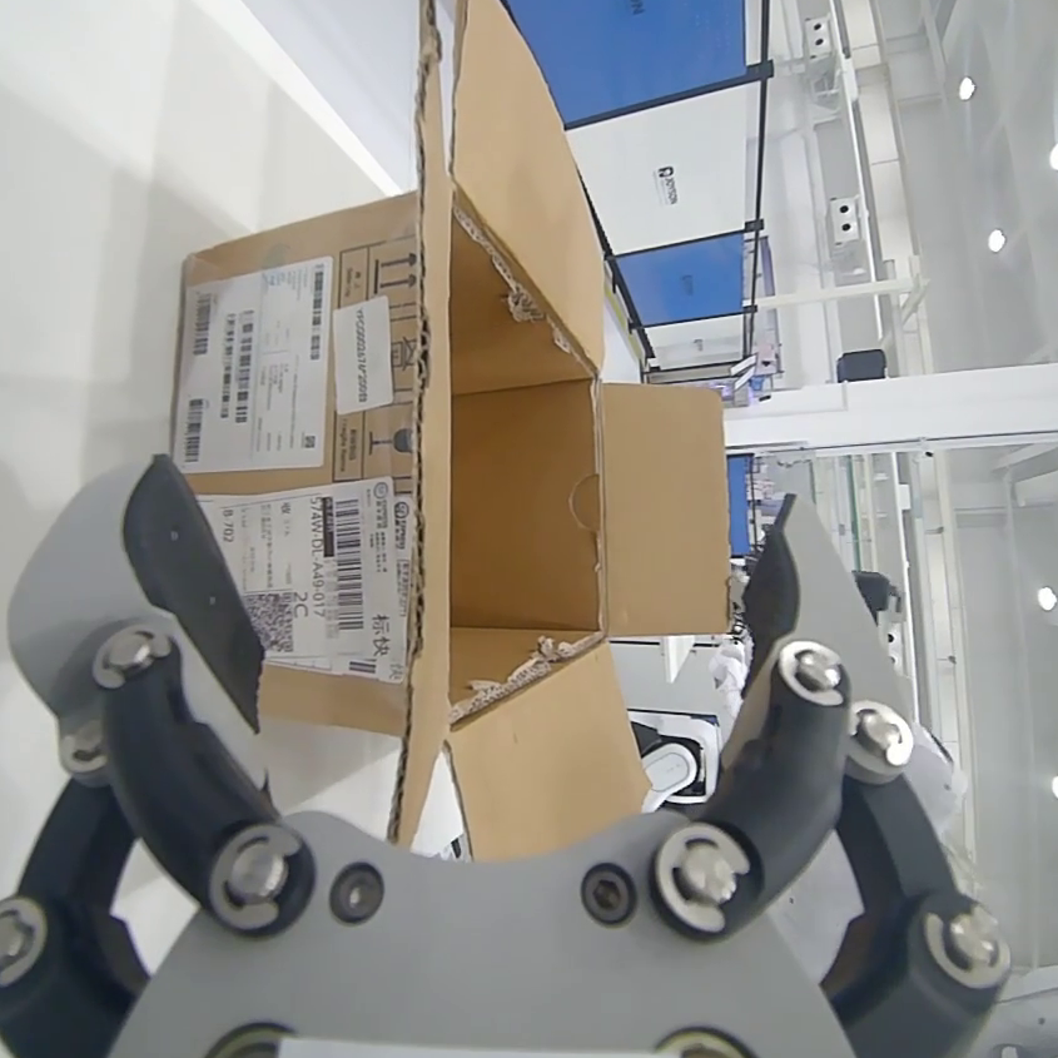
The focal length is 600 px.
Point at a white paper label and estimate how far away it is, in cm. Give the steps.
Position in the image: (251, 405)
Edge pixels: (248, 469), (259, 273)
Size in pixels = √((259 - 248)² + (469 - 273)²) = 196 px
Physical size ≈ 9.7 cm
Depth = focal length × physical size / size in pixels = 600 × 9.7 / 196 = 29.7 cm
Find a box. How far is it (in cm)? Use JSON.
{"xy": [506, 520], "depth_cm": 54.1}
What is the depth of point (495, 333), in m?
0.437
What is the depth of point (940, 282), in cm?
523.3
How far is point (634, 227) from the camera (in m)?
3.863
